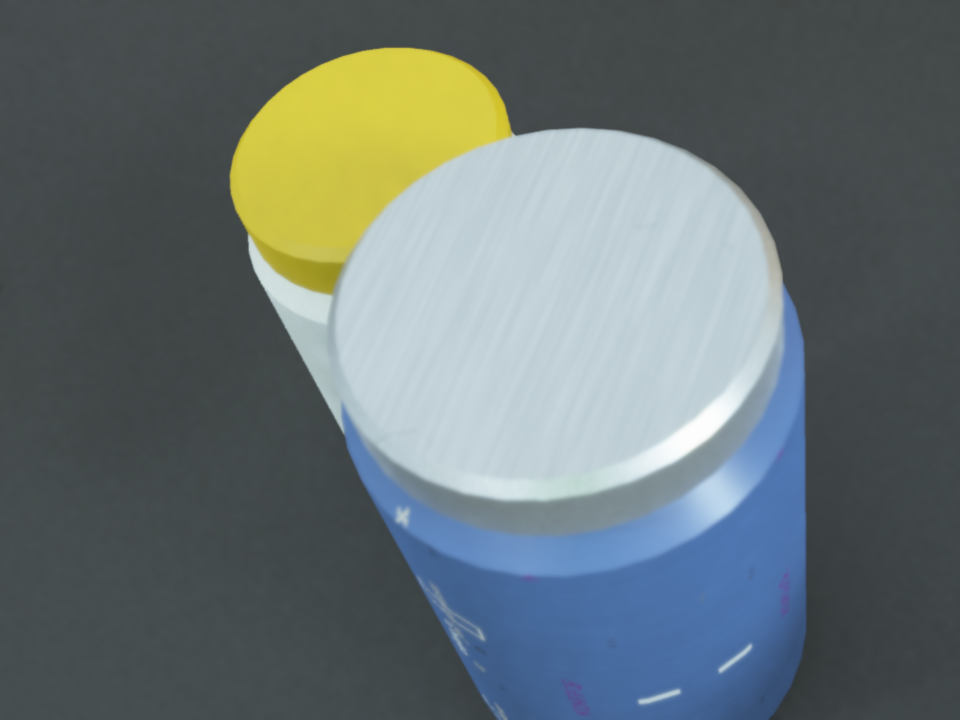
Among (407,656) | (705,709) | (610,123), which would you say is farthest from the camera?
(610,123)

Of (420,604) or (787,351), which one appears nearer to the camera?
(787,351)

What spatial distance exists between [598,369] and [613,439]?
0.039 ft

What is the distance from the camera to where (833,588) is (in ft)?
0.97

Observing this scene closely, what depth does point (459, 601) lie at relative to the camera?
21.9 cm

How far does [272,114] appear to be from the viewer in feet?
0.91

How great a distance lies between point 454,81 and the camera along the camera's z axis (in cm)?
27.1

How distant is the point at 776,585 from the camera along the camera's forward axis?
23.3cm

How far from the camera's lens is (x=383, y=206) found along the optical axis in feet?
0.84

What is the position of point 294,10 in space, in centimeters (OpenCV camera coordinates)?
(-6.3, -11.8, 44.9)

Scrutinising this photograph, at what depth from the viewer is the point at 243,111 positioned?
42.5cm

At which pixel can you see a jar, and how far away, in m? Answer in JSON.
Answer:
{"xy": [586, 425], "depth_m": 0.186}

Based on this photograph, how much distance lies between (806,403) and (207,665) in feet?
0.52

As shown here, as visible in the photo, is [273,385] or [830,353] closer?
[830,353]

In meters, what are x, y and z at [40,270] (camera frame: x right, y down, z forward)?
(-0.133, -0.027, 0.403)

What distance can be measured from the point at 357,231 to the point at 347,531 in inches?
4.03

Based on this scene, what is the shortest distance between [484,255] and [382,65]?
0.09 m

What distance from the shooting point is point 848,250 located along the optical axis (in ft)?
1.14
